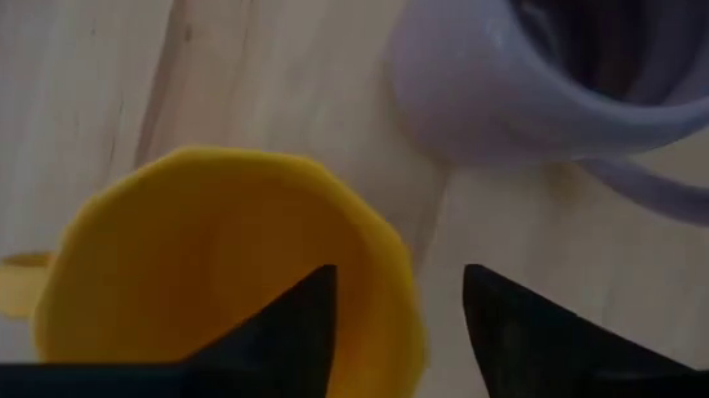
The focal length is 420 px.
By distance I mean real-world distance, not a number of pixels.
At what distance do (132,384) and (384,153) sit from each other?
0.549 feet

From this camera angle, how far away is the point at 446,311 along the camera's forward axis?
0.199m

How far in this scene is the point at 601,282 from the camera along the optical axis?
20.3cm

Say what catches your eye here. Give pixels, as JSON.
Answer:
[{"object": "orange mug", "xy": [210, 260]}]

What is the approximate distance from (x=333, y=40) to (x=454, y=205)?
0.094 m

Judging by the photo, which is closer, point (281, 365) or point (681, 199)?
point (281, 365)

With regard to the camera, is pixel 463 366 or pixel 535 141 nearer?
pixel 535 141

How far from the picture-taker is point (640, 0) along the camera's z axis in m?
0.130

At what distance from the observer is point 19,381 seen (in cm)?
3.5

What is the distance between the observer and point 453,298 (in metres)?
0.199

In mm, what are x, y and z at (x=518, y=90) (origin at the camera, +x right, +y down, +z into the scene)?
(37, -24, 92)

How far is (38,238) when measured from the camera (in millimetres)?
189

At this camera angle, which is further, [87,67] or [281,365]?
[87,67]

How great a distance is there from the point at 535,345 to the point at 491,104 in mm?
60

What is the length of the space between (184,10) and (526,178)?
17.4 cm

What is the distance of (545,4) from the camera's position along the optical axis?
17.4 centimetres

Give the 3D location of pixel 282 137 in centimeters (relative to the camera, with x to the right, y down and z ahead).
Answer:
(-3.2, -2.8, 19.2)

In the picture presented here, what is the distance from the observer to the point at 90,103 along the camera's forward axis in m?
0.188
